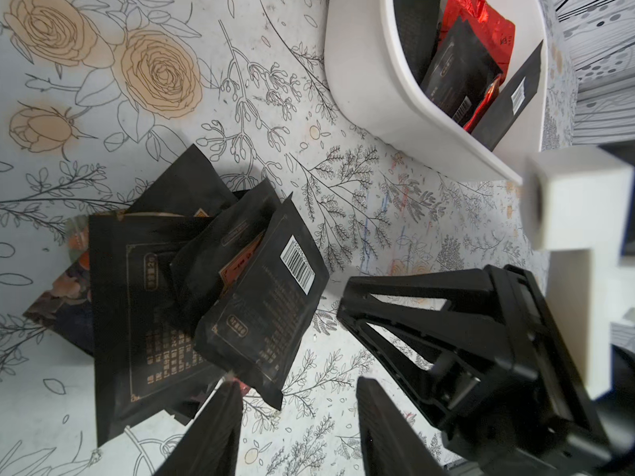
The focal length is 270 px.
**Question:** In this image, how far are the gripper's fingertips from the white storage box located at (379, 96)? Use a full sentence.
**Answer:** From the fingertips, the distance to the white storage box located at (379, 96) comes to 16 cm.

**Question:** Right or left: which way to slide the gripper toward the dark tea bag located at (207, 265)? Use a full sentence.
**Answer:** To line up with the dark tea bag located at (207, 265), the gripper must shift left.

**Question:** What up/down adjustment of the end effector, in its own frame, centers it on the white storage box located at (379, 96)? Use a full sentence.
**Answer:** The up/down move of the end effector in its own frame that lines it up with the white storage box located at (379, 96) is 9 cm up.

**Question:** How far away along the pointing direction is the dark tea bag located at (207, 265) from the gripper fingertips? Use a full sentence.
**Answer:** The dark tea bag located at (207, 265) lies ahead of the gripper tips, along the gripper axis, by 4 cm.

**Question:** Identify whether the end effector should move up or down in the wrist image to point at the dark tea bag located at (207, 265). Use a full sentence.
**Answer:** To aim directly at the dark tea bag located at (207, 265), the end effector must shift, in its own camera frame, up.

